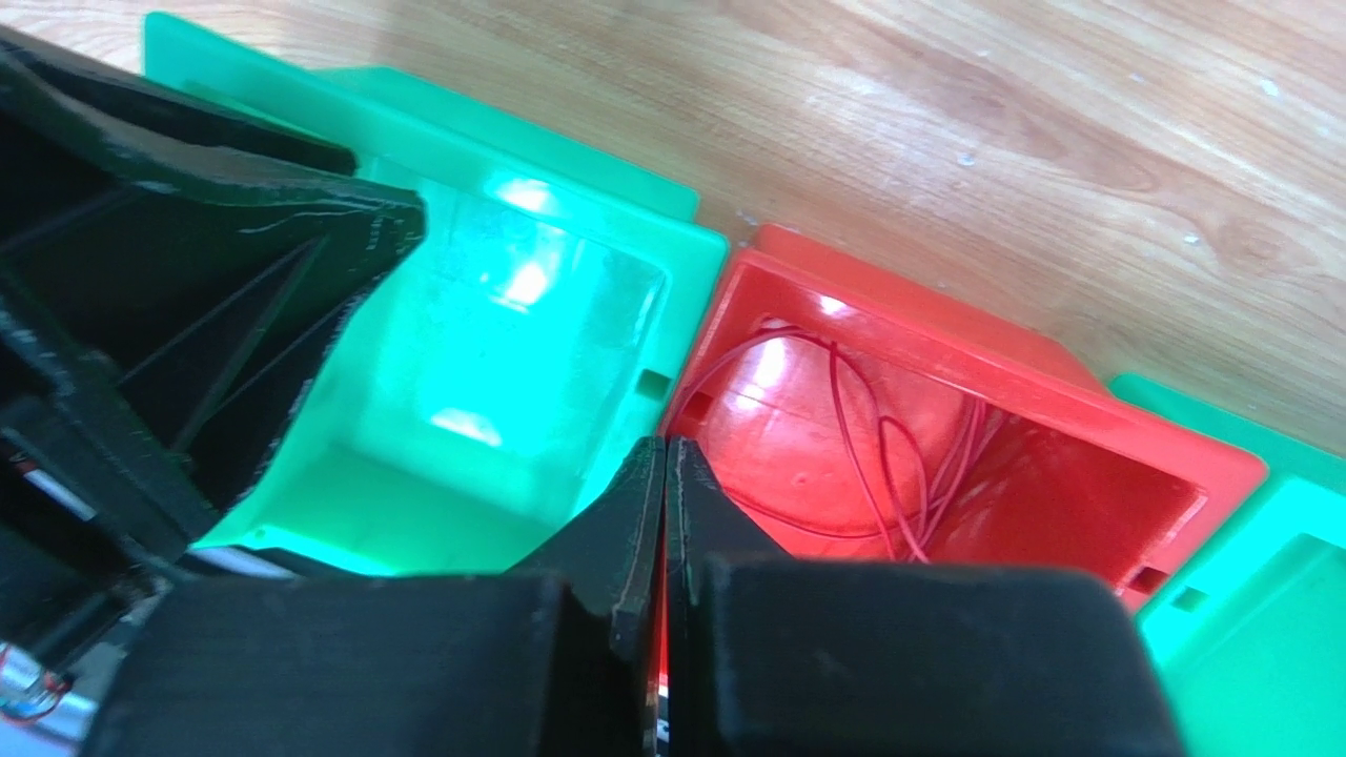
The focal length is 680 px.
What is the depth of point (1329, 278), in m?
0.19
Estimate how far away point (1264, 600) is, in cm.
23.7
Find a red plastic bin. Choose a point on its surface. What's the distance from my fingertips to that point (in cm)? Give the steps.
Where the fingertips would meet: pixel (661, 454), depth ≈ 14.9 cm
Red plastic bin: pixel (1096, 492), depth ≈ 17.4 cm
Forward = object depth - fingertip depth = 17.4 - 14.9 = 2.5 cm
Right of the fingertips ≈ 11.2 cm
Down from the fingertips ≈ 1.3 cm
Distance = √(forward² + right² + down²) = √(2.5² + 11.2² + 1.3²) = 11.5 cm
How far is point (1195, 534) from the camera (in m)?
0.15
